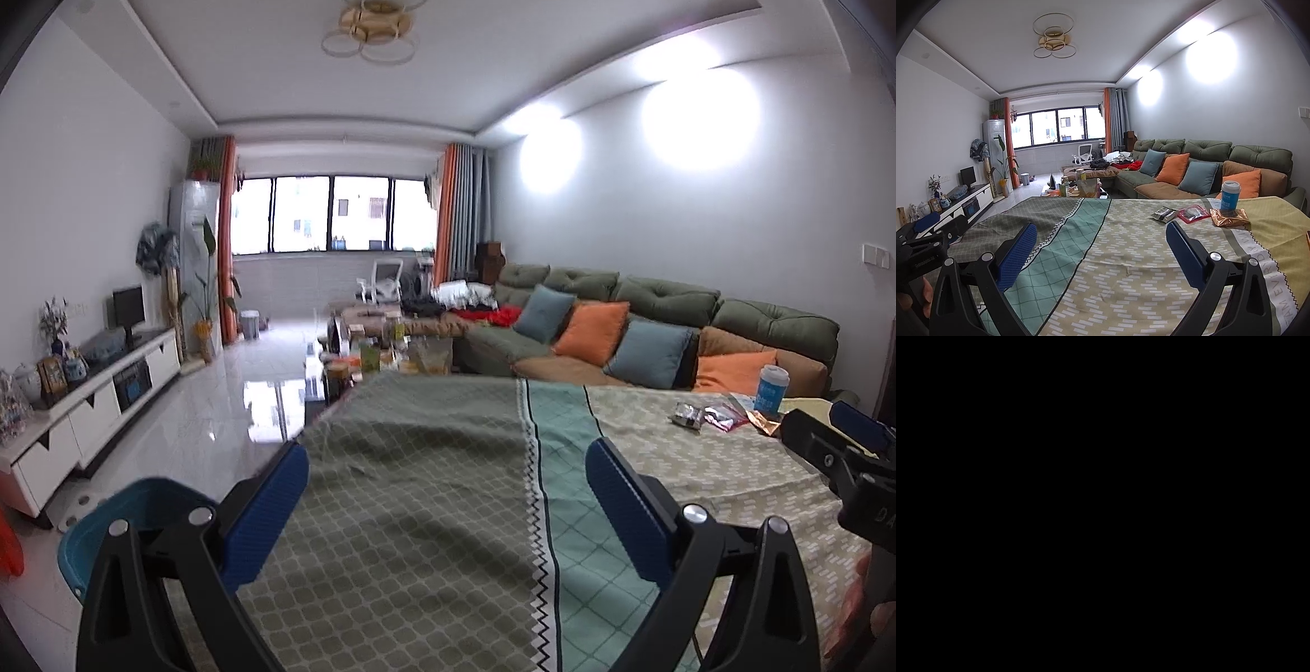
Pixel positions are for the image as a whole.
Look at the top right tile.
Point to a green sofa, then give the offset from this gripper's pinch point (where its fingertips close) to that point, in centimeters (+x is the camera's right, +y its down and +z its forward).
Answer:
[1207,150], offset (106.0, -30.4, 117.3)

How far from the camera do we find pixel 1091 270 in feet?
0.629

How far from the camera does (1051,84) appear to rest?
279.9 centimetres

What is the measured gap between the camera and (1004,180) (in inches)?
107.18

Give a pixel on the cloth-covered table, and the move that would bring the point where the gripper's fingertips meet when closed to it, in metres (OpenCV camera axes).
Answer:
(1129, 245), offset (0.046, 0.077, 0.119)

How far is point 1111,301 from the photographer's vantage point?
14.1cm

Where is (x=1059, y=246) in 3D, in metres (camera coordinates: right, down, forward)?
(-0.073, 0.121, 0.254)

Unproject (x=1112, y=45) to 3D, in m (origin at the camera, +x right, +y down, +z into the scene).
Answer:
(0.169, -1.821, 1.615)

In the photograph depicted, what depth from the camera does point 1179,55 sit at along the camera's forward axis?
1567mm

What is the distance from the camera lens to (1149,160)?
2.081 metres

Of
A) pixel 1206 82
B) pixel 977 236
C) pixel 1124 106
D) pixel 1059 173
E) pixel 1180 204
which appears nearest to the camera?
pixel 977 236

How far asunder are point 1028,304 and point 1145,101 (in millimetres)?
3234

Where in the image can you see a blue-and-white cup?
(1230,195)

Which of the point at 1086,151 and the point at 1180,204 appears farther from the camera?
the point at 1086,151

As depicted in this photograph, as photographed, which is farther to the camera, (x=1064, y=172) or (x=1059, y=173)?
(x=1059, y=173)

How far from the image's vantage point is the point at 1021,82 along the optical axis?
239.1 centimetres

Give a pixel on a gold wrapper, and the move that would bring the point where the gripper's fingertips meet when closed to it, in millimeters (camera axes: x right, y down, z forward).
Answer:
[1229, 217], offset (274, 48, 118)

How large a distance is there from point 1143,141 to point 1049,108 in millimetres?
3123

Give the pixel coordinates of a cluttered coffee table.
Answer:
[1077, 188]

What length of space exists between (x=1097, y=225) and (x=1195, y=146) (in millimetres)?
1634

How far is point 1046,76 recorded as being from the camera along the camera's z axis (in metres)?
2.409

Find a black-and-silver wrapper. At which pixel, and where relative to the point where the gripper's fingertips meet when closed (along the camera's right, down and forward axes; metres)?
(1164,214), offset (0.138, 0.043, 0.193)

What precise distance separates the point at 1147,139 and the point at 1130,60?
1.519 metres
